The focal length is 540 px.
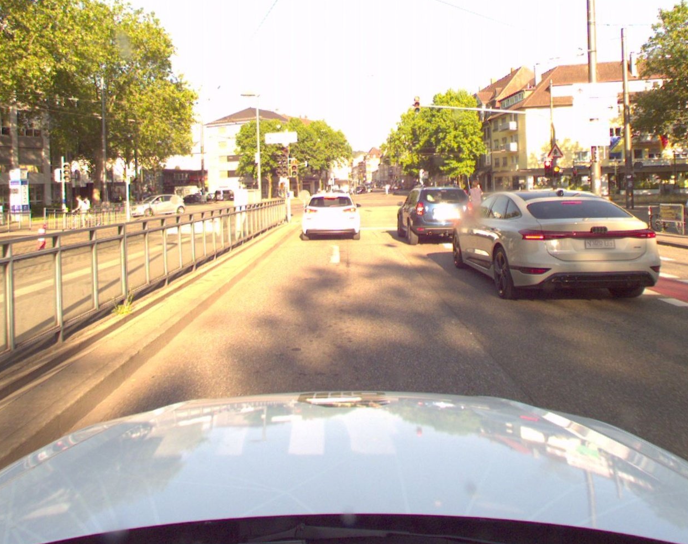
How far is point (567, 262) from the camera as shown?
21.7 ft

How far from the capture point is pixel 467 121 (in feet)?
230

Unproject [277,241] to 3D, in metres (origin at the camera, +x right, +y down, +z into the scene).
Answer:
(-1.87, -0.85, 14.91)

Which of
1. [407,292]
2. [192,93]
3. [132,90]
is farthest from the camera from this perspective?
[192,93]

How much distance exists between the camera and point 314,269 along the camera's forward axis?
10.5m

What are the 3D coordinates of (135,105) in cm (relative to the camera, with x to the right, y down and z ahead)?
(-2001, -1563, 4917)

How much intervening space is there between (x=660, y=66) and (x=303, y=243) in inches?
1542

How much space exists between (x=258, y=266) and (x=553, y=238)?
6263 mm

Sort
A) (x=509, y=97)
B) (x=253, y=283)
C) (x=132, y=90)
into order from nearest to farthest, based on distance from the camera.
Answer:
(x=253, y=283) → (x=132, y=90) → (x=509, y=97)

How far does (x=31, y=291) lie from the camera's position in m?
7.30

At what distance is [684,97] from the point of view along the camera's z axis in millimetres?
41955

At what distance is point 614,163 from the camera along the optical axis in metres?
64.0

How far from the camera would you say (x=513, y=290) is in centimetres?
739

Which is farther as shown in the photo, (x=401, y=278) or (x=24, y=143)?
(x=24, y=143)

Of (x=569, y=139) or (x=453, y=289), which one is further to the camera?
(x=569, y=139)

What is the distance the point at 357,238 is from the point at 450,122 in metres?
59.7

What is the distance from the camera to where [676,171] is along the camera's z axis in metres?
67.1

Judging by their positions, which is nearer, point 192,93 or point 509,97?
point 192,93

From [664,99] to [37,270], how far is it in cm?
5103

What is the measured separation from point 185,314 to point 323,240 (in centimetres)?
1019

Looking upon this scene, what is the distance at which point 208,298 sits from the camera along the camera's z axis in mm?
7299

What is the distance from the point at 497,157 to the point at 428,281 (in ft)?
244

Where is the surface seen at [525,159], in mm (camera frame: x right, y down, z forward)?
(22972, -14129, 67210)
